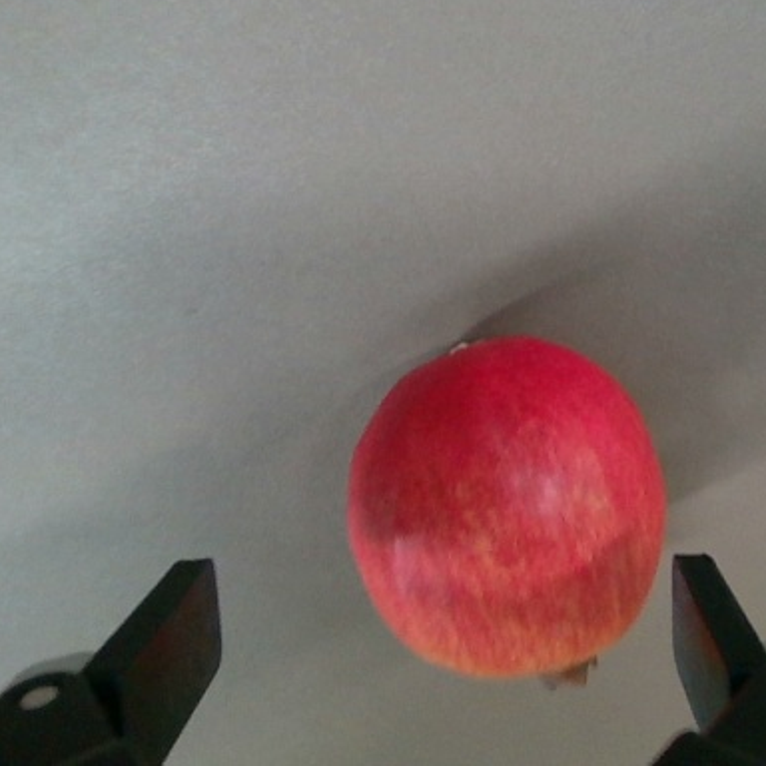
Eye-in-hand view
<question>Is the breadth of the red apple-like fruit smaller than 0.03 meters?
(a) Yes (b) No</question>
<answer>b</answer>
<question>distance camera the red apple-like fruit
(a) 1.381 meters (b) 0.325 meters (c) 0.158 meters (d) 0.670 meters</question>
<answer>c</answer>
